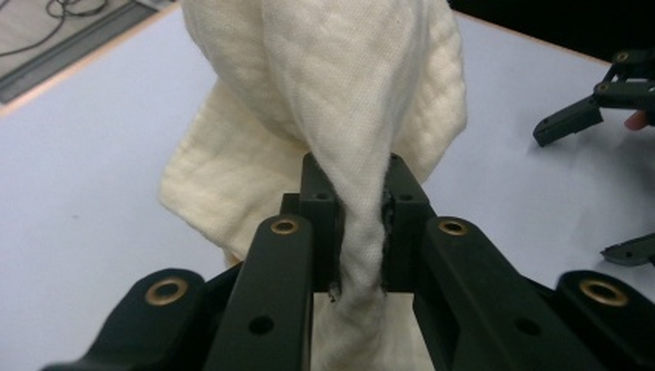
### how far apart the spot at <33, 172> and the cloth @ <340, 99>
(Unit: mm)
268 millimetres

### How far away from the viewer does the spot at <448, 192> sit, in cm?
23.1 centimetres

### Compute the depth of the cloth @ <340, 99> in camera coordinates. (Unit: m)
0.087 metres

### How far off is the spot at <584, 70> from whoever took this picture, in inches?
11.7 inches

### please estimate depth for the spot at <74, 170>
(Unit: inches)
9.6 inches

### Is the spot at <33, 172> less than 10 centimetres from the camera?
No

